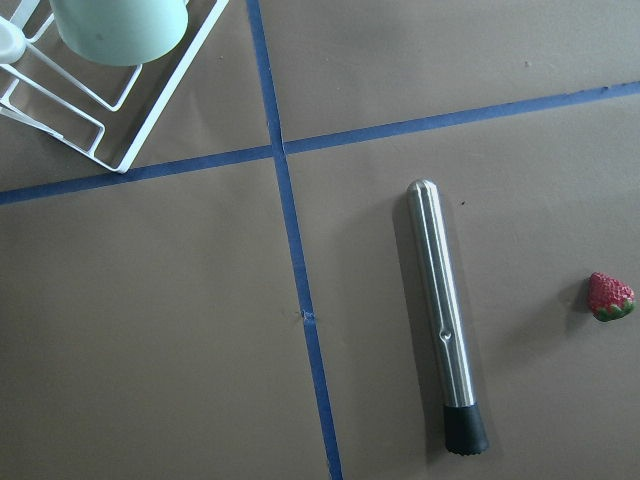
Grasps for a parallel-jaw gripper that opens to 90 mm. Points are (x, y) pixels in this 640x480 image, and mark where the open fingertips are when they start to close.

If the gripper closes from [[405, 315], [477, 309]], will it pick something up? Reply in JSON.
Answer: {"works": true}

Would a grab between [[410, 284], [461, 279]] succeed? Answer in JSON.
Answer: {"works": true}

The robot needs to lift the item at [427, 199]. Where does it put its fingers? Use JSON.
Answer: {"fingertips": [[412, 317], [470, 308]]}

